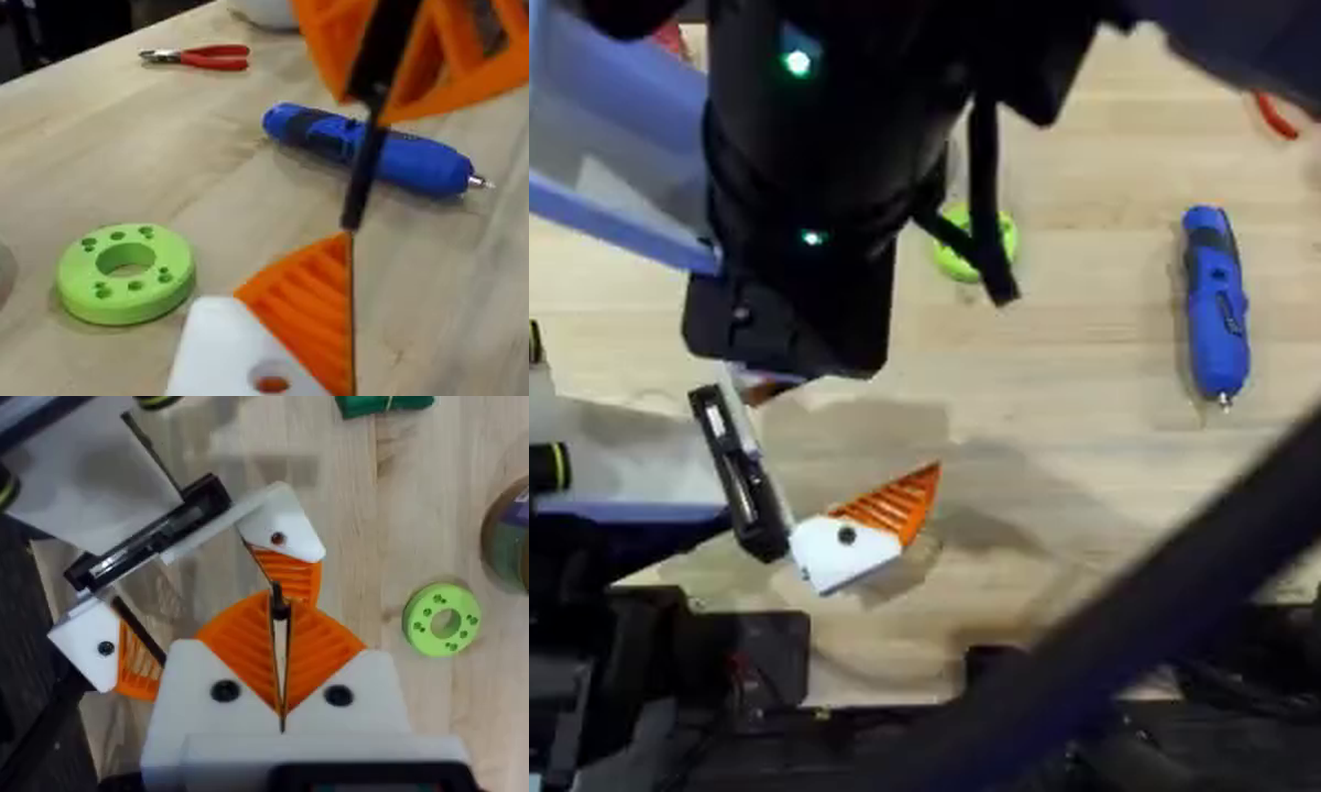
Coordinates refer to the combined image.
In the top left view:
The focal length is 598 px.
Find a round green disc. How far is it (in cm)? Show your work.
Position in the image: (91, 281)
Opposite edges: (54, 274), (196, 274)
Size in the image = 196 - 54 = 142 px
Actual size ≈ 8.8 cm
Distance from the camera = focal length * actual size / size in the image = 598 * 8.8 / 142 = 37.1 cm
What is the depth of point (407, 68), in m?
0.096
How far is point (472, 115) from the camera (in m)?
0.670
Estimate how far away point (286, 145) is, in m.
0.585
